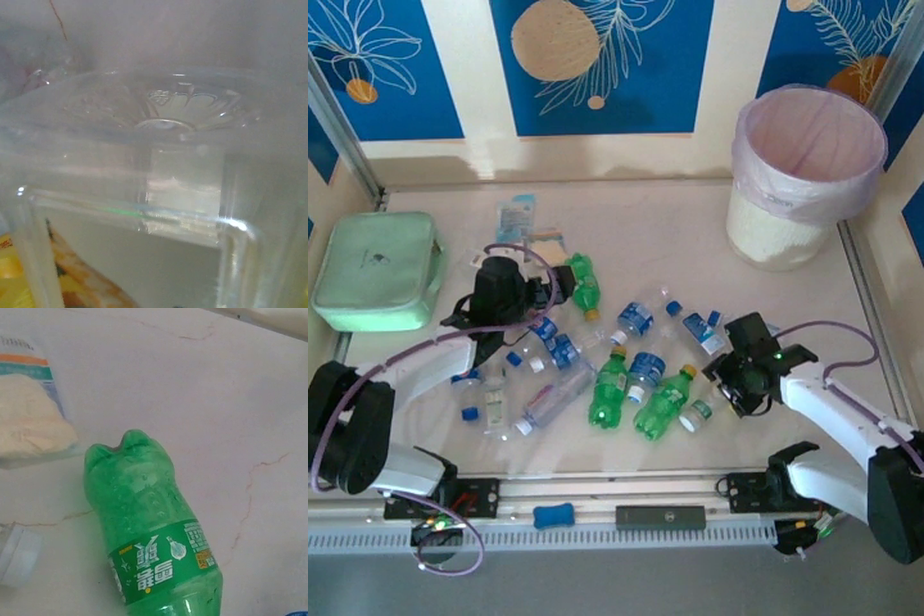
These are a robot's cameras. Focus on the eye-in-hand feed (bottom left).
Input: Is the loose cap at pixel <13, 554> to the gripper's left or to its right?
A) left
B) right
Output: A
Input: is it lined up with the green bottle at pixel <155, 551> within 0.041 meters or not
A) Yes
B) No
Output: B
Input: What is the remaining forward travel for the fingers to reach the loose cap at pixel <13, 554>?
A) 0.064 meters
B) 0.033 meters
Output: A
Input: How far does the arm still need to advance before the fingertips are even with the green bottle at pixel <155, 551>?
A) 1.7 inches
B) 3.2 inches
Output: B
